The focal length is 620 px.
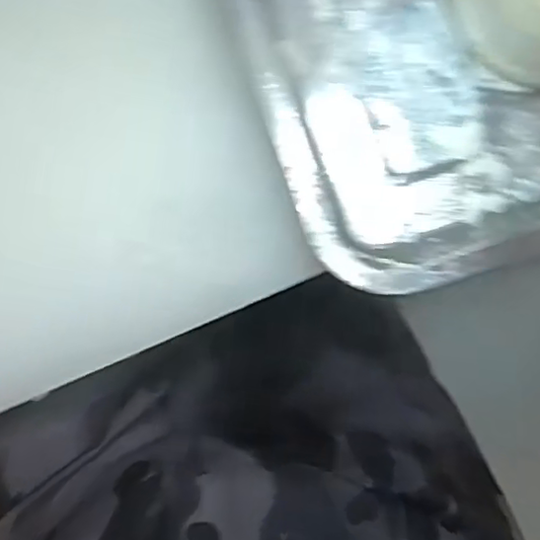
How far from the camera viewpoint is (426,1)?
327mm

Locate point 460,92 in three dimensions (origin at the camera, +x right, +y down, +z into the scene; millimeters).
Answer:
(98, -95, 328)

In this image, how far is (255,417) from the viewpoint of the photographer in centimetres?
42.6

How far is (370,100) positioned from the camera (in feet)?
1.063

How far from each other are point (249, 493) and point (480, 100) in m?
0.253

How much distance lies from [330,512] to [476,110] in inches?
9.33

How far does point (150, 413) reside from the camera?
45.9cm

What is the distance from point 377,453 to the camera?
1.380 ft

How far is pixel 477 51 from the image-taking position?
0.326 meters

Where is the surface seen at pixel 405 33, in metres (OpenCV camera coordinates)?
(0.070, -0.127, 0.327)

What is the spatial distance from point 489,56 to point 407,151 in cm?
6.5

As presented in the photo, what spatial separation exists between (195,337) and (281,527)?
14.5 cm

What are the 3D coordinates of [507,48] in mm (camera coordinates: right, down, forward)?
(120, -115, 320)

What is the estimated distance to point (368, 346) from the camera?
1.474 ft

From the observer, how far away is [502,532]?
44.6cm

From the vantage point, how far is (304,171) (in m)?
0.301
